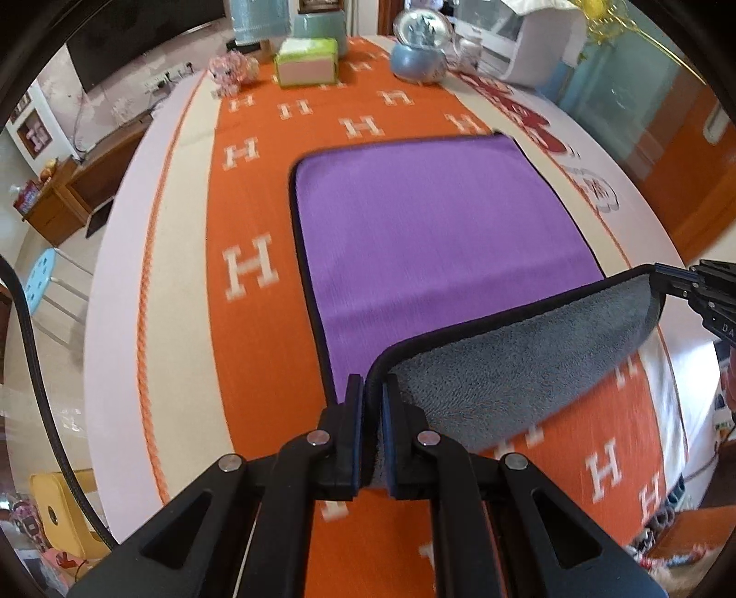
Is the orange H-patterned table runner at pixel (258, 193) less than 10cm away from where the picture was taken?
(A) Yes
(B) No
(B)
